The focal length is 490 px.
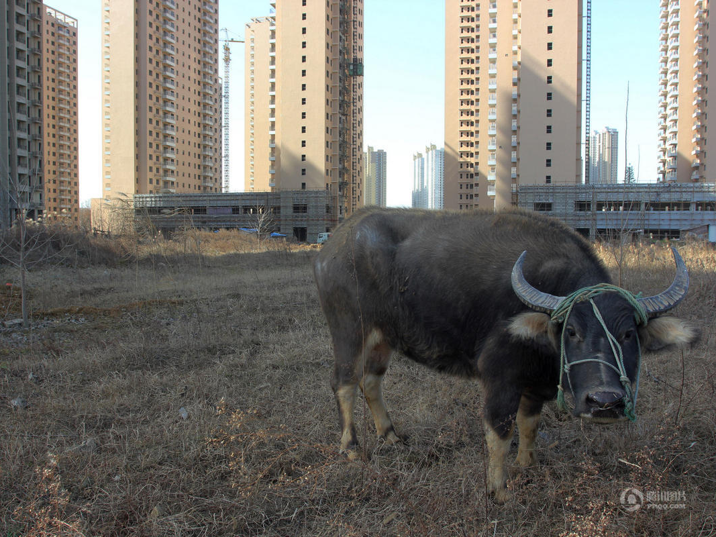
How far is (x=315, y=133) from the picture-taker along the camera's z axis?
59299 mm

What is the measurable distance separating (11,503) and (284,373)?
2785 mm

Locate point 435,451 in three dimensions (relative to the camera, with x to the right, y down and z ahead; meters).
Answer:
(0.56, 1.33, 3.58)

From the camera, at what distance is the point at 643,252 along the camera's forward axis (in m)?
12.1

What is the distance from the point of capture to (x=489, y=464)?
10.0 feet

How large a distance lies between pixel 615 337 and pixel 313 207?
54738 millimetres

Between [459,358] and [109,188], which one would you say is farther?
[109,188]

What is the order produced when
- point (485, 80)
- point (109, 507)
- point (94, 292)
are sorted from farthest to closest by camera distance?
point (485, 80) > point (94, 292) > point (109, 507)

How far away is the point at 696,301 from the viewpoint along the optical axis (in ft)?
25.3

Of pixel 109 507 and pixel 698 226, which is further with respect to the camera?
pixel 698 226

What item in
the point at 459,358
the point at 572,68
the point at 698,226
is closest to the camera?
the point at 459,358

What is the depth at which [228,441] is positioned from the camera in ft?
11.7

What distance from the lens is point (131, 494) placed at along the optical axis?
2918 millimetres

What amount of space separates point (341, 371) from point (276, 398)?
1216 millimetres

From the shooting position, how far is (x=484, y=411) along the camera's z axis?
3.02 meters

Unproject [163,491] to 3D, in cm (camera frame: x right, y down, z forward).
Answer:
(-120, 137, 300)

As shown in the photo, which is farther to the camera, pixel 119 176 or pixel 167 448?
pixel 119 176

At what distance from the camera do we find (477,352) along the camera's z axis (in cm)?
317

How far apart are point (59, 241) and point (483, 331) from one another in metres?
21.3

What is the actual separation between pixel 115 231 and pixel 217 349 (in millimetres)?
30154

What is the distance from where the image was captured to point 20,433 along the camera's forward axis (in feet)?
12.3

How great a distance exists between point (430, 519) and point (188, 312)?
302 inches

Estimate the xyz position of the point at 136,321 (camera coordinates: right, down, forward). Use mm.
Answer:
(-3873, 920, 8533)
